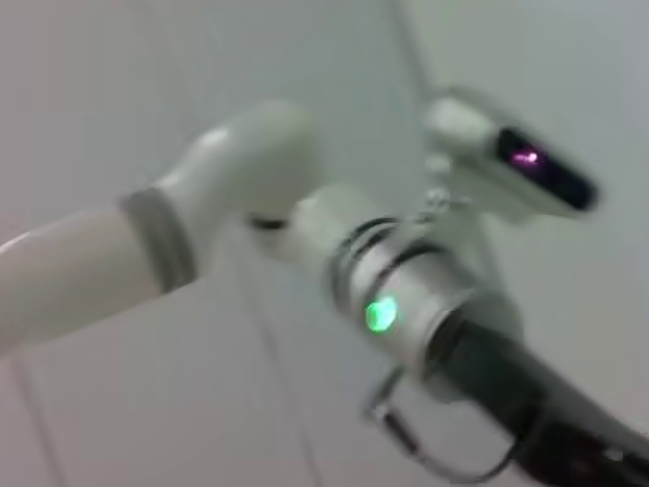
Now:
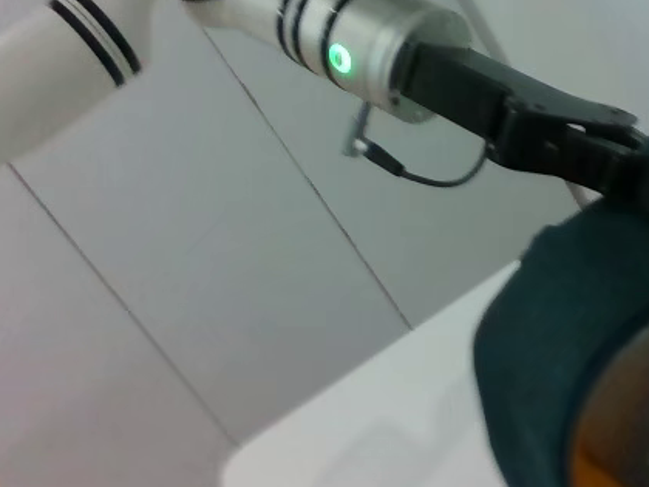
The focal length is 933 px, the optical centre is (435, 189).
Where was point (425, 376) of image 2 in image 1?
out of view
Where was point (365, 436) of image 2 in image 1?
out of view
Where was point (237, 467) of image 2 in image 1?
out of view
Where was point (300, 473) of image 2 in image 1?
out of view
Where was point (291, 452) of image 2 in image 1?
out of view
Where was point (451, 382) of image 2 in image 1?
out of view
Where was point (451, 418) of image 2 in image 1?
out of view
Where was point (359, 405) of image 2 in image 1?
out of view
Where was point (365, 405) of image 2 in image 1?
out of view
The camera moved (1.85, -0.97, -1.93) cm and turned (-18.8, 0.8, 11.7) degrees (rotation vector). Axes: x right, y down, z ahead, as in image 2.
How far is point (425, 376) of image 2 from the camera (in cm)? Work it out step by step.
In image 1: out of view, so can't triangulate
Depth ≈ 77.3 cm
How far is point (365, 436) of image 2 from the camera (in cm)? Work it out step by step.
In image 1: out of view, so can't triangulate
Depth ≈ 74.2 cm
